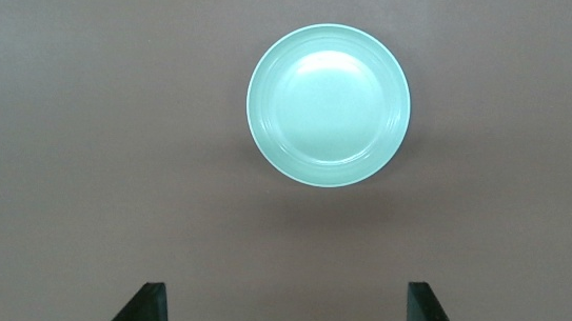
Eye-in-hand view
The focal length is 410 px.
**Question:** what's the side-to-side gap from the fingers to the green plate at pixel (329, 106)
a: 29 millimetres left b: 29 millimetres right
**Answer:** b

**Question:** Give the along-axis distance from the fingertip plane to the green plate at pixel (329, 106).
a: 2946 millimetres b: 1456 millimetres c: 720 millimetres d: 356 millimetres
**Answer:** d

